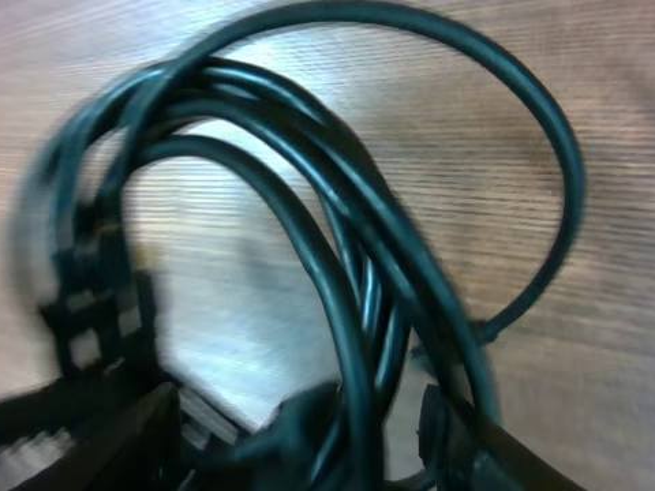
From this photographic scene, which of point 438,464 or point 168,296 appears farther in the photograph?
point 168,296

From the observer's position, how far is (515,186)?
167 millimetres

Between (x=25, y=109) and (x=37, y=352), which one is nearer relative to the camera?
(x=25, y=109)

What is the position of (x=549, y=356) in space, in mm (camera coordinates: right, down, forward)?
(86, 43, 175)

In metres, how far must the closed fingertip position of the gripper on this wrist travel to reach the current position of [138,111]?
0.083

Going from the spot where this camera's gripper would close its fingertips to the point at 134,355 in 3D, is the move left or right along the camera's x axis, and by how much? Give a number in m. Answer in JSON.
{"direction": "left", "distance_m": 0.060}

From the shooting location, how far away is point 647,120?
14.8cm

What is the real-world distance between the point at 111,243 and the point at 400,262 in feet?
0.302

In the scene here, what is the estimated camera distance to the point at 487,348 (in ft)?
0.603

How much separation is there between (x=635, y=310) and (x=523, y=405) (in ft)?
0.184

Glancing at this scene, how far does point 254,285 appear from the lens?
0.224 m

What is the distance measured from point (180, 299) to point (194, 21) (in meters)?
0.145

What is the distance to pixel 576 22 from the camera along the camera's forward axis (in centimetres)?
15.0

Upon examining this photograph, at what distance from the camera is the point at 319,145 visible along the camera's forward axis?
0.307ft

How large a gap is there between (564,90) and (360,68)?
0.246ft

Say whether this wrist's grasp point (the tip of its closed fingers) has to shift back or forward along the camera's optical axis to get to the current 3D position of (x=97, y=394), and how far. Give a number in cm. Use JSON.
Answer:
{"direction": "forward", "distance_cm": 4.0}

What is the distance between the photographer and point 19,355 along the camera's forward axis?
327mm

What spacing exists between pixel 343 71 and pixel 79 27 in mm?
161

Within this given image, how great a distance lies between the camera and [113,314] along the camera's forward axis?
0.467 feet

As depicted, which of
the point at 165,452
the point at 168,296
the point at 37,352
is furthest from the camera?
the point at 37,352

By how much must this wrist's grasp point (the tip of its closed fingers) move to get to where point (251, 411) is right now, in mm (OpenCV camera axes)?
(-37, 57, 148)

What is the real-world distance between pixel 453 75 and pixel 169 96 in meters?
0.108

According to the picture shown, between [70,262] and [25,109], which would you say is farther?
[25,109]

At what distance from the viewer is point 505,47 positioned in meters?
0.160

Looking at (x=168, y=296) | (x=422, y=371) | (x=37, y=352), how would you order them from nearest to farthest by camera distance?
1. (x=422, y=371)
2. (x=168, y=296)
3. (x=37, y=352)

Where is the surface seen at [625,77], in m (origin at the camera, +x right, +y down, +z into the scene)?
(0.097, -0.055, 0.148)

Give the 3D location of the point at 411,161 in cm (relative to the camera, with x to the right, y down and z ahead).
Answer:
(3.4, -3.4, 18.0)
